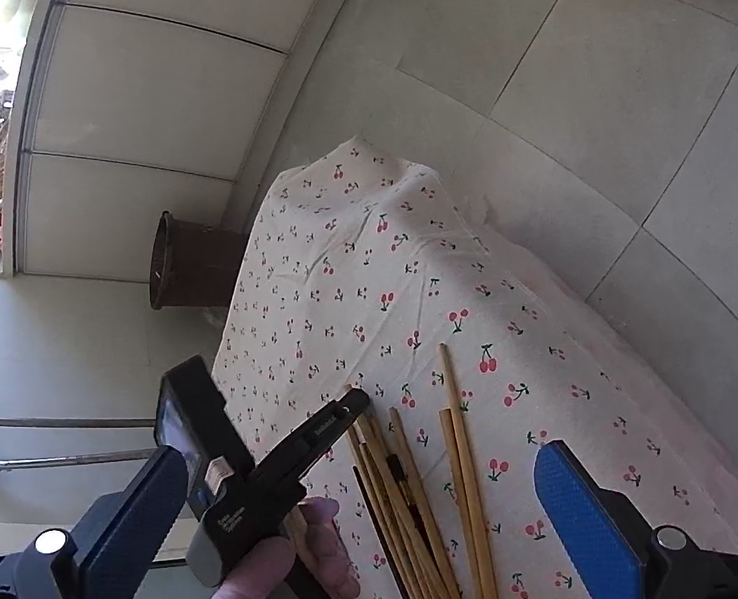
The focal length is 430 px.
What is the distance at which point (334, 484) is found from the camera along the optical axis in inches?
14.48

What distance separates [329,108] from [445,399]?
35.43 inches

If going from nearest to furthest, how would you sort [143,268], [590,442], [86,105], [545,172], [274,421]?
[590,442] < [274,421] < [545,172] < [86,105] < [143,268]

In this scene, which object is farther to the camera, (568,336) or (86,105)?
(86,105)

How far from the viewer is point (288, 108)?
112.9cm

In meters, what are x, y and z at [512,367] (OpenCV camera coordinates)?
(0.082, 0.038, 0.236)

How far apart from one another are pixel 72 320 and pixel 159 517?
1205 mm

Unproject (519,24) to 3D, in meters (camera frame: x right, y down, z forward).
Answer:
(0.232, -0.428, 0.542)

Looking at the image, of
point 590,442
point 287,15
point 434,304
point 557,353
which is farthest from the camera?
point 287,15

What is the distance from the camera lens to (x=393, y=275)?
0.33 metres

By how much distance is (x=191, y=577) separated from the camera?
1.916 ft

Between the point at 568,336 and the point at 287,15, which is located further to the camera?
the point at 287,15

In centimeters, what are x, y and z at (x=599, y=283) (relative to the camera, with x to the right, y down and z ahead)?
(26.3, -2.2, 44.5)

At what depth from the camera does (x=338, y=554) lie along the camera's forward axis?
21.7 cm

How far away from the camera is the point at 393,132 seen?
776 millimetres

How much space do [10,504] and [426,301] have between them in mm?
868

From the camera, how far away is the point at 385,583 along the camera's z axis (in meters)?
0.30

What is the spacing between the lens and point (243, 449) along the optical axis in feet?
0.70

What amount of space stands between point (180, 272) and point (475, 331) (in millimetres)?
900

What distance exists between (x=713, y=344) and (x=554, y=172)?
0.29m

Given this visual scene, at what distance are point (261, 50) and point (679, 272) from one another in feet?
3.46

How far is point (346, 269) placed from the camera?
0.38m
